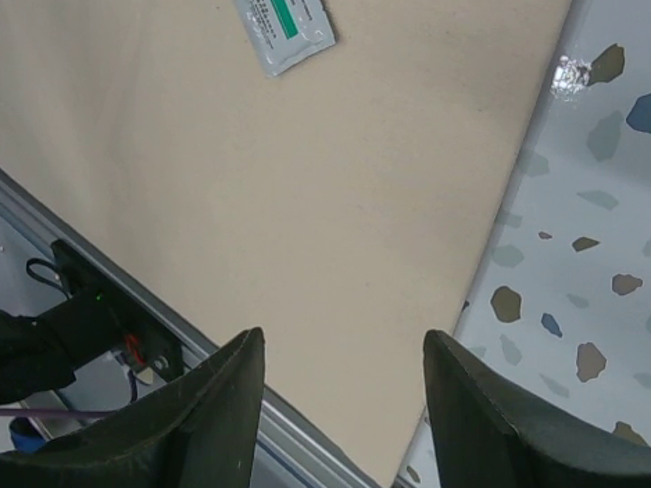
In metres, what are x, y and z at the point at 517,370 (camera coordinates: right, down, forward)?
(0.089, 0.059, 0.246)

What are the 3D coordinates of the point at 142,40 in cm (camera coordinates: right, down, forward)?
(-10.5, -11.6, 32.2)

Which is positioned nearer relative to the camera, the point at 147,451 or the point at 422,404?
the point at 147,451

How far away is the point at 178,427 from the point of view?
80 millimetres

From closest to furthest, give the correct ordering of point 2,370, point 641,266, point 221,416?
point 221,416 < point 641,266 < point 2,370

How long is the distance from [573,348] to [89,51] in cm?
34.0

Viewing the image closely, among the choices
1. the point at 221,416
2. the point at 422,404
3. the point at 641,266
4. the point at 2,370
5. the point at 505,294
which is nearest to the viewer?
the point at 221,416

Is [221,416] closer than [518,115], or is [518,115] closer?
[221,416]

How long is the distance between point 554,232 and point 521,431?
14.6cm

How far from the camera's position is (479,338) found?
253 mm

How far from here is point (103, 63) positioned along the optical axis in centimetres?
36.2

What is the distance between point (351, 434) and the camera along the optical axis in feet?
1.176

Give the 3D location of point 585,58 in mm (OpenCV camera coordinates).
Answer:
(82, -59, 172)

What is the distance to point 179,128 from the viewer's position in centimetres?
33.5

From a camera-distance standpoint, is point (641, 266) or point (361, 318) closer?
point (641, 266)

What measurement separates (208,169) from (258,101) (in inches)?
2.83

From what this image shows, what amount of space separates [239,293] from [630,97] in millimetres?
271

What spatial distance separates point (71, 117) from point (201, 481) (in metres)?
0.407

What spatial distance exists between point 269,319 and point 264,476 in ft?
0.708

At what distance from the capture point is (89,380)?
0.752m

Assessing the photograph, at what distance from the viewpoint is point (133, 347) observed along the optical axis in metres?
0.542

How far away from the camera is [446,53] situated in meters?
0.199

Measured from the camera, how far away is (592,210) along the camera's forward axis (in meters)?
0.191
